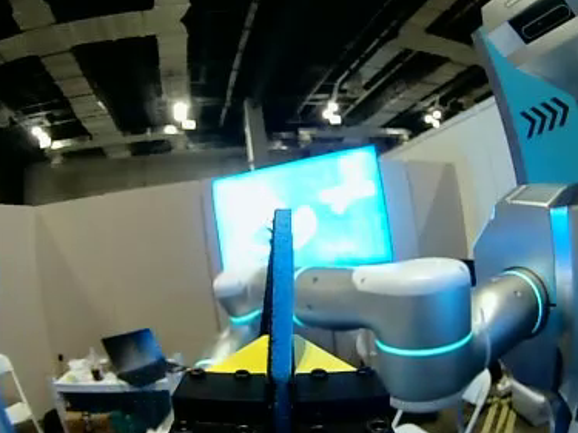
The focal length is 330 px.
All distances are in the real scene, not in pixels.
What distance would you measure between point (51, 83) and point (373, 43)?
635.4 cm

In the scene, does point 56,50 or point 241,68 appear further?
point 241,68

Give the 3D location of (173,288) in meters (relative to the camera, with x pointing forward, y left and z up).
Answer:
(2.220, 0.835, -0.527)

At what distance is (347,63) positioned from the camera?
591.8cm

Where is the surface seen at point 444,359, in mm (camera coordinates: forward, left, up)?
(308, -174, -160)

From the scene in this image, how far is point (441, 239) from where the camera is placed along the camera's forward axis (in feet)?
8.47

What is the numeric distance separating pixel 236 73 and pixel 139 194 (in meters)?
4.58

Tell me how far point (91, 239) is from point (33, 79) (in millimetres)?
5052

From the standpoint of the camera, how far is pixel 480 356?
0.33 m

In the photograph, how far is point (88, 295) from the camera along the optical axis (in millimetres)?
2135

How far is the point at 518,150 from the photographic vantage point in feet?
6.01

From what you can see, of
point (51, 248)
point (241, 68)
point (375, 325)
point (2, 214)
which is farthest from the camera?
point (241, 68)

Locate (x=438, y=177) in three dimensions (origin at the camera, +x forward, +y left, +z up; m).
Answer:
(2.721, -1.353, 0.345)

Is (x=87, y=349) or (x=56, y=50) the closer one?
(x=87, y=349)

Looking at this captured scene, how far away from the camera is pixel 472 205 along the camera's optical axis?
8.992 ft

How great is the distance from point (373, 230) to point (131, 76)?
573.3 centimetres

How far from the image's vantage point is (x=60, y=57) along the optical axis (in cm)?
423.8

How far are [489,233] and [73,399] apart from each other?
6.902 feet

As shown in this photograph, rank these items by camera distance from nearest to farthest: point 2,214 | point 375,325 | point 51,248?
1. point 375,325
2. point 2,214
3. point 51,248

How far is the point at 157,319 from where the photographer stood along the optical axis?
85.86 inches

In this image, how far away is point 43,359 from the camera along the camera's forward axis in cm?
194.3

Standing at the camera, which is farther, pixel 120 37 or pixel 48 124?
pixel 48 124

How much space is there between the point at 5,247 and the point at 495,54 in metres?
3.94
